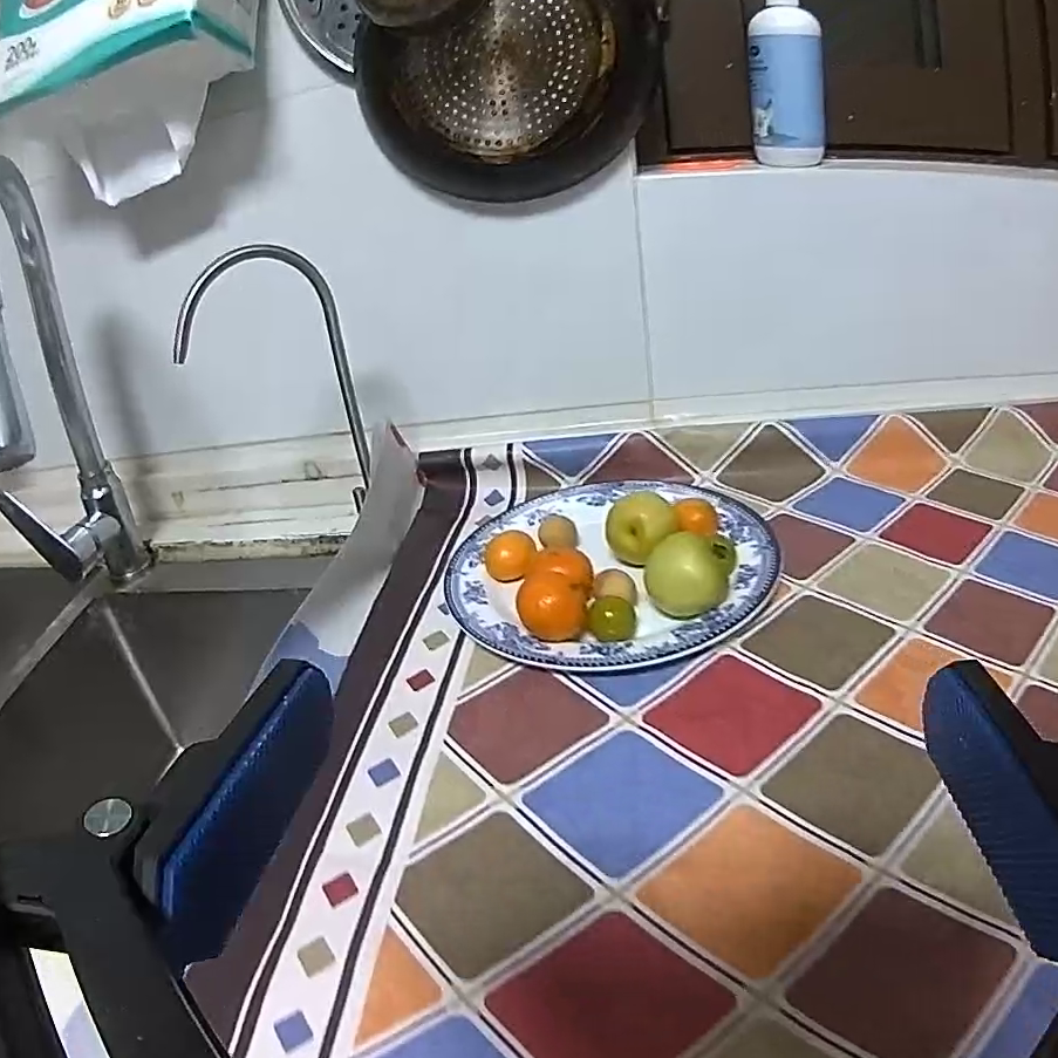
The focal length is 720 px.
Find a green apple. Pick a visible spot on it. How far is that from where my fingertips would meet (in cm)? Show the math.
Where the fingertips would meet: pixel (626, 648), depth: about 13.1 cm
Green apple: pixel (684, 577), depth: about 40.7 cm
Ahead = object depth - fingertip depth = 40.7 - 13.1 = 27.6 cm
Right of the fingertips: about 3.3 cm
Down from the fingertips: about 3.1 cm
Total distance = sqrt(ahead^2 + right^2 + down^2) = sqrt(27.6^2 + 3.3^2 + 3.1^2) = 28.0 cm
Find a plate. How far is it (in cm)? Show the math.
Position in the image: (476, 598)
Edge pixels: (446, 600), (780, 553)
Apparent size = sqrt((780 - 446)^2 + (600 - 553)^2) = 337 px
Real size: about 21.8 cm
Distance from the camera = focal length * real size / apparent size = 720 * 21.8 / 337 = 46.6 cm
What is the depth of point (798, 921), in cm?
23.5
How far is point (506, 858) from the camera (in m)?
0.277
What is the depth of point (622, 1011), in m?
0.206
